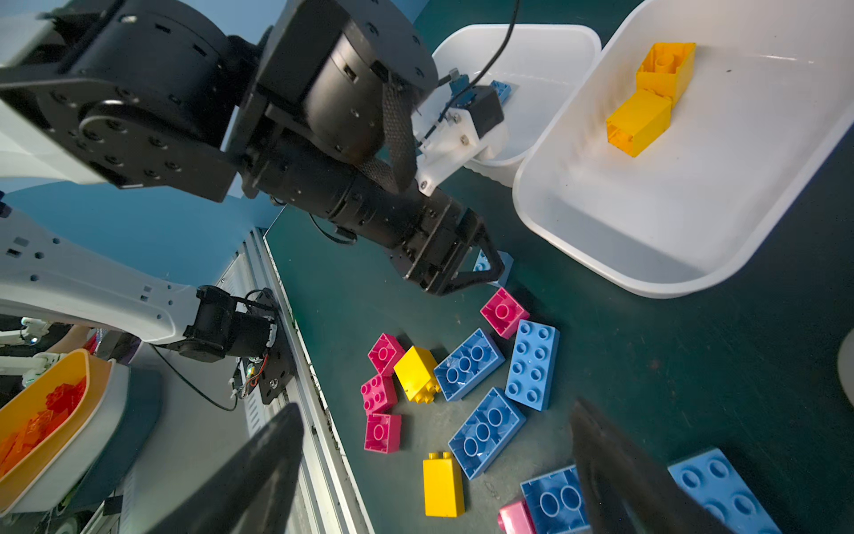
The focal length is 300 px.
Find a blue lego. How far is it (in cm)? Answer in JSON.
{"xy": [493, 423], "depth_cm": 25.3}
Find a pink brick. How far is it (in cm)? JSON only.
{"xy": [502, 310], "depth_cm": 29.0}
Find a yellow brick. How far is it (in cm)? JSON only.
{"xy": [443, 473], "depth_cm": 26.6}
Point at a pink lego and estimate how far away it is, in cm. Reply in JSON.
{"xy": [387, 353], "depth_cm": 34.1}
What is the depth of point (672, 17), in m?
0.267
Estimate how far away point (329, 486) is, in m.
0.343
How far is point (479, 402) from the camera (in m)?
0.285
